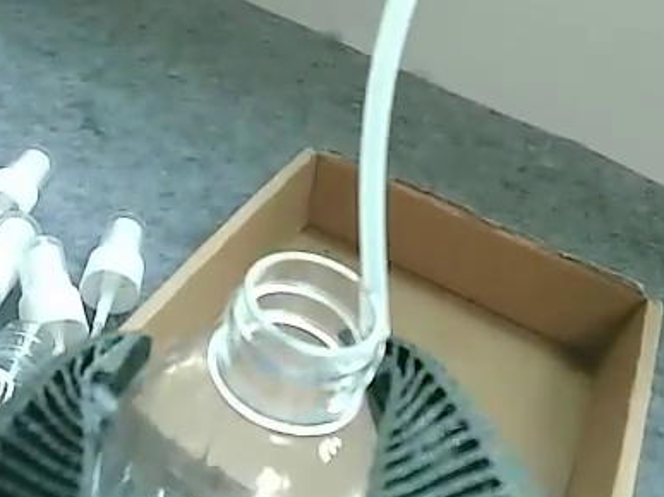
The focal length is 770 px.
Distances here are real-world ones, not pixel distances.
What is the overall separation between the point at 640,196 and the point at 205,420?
1.276ft

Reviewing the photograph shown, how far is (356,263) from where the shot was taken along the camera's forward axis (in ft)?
1.127

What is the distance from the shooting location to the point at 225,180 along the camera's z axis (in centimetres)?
37.4

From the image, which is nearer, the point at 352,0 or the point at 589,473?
the point at 589,473

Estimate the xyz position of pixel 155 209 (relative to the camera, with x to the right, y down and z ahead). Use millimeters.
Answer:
(-80, -17, 346)

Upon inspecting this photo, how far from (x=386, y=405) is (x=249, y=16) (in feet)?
1.468

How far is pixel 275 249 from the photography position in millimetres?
334

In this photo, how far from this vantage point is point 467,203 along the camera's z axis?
0.403 meters

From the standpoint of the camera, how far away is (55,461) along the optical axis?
0.306 feet

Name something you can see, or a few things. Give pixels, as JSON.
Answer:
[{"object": "clear bottle", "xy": [299, 347]}]

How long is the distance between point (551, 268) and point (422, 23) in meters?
0.219

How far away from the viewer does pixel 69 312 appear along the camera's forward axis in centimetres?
26.6

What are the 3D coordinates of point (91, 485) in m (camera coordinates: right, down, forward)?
(-0.029, 0.029, 0.095)

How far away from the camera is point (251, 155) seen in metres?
0.393

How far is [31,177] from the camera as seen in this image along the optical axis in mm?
319

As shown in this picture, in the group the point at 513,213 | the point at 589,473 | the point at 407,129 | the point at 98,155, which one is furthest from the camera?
the point at 407,129

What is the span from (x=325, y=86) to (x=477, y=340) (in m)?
0.200

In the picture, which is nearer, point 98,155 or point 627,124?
point 98,155
